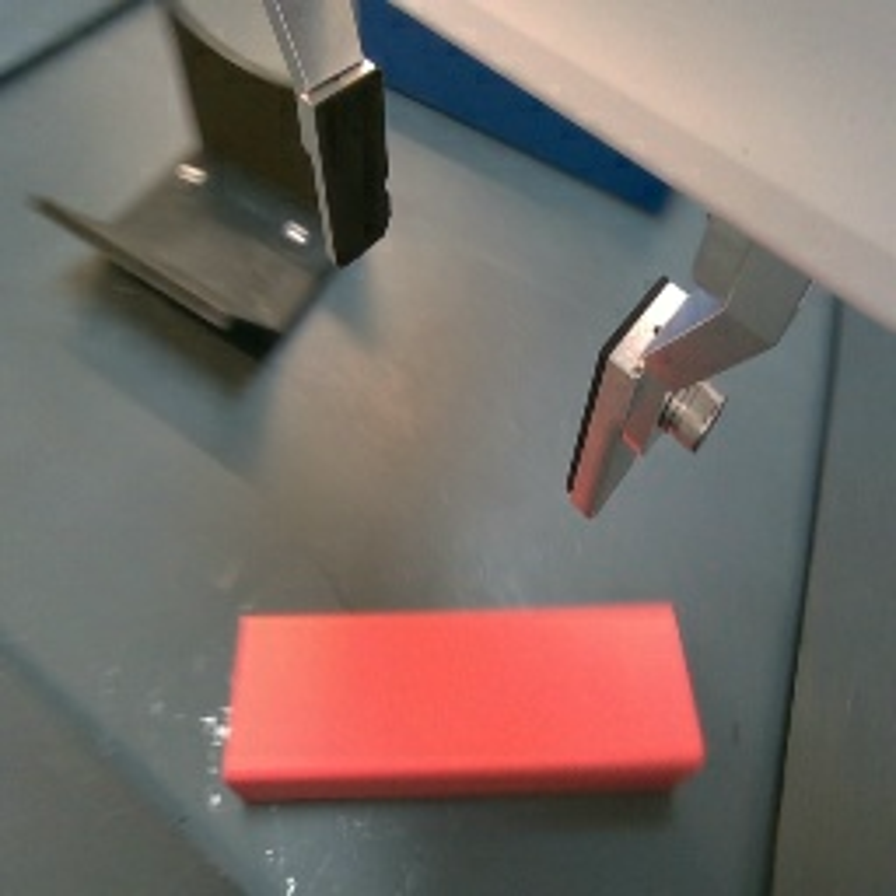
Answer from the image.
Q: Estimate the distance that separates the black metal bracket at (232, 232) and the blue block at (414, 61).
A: 0.158 meters
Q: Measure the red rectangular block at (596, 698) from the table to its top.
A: 0.026 meters
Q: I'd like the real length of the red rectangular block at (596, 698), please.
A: 0.148 meters
